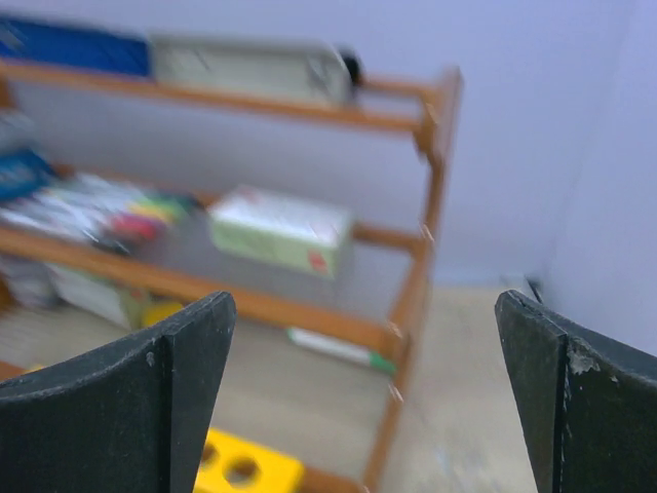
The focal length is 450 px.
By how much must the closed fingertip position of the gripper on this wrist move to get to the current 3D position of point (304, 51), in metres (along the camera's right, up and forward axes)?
(-0.027, 0.143, 0.139)

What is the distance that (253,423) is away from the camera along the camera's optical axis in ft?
1.38

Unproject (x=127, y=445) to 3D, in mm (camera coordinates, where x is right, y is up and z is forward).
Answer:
(-38, -38, 88)

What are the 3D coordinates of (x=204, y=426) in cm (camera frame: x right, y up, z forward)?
(-3.4, -5.0, 12.6)

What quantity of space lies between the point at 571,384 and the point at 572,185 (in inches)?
19.77

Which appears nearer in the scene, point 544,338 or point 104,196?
point 544,338

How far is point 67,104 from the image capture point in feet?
1.74

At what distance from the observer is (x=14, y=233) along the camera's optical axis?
1.321 feet

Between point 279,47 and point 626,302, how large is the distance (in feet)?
1.26

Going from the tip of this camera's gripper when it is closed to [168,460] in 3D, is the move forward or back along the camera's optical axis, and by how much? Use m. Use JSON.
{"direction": "back", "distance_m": 0.045}

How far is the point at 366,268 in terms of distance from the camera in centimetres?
39.7

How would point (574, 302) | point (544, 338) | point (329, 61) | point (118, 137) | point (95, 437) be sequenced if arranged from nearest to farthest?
point (95, 437) → point (544, 338) → point (329, 61) → point (574, 302) → point (118, 137)

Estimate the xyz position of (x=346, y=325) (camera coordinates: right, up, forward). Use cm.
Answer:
(1.3, -5.4, 30.5)

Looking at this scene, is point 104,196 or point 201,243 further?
point 104,196

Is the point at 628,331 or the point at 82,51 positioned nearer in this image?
the point at 82,51

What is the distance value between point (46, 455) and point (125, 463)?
0.076ft

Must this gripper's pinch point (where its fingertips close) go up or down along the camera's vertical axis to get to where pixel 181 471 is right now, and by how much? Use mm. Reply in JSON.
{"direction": "down", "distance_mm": 38}

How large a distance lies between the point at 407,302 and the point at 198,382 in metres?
0.20

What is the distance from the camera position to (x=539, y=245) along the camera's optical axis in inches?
22.48

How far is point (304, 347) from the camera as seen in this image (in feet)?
1.64

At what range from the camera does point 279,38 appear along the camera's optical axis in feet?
1.51

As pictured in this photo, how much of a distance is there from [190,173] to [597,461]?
54.4 centimetres

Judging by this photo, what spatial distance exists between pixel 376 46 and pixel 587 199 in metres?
0.29

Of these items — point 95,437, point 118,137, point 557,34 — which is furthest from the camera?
point 118,137

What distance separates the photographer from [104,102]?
52.7 centimetres

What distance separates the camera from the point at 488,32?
437 mm

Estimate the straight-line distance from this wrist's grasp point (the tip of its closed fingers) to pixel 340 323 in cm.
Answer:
16.3
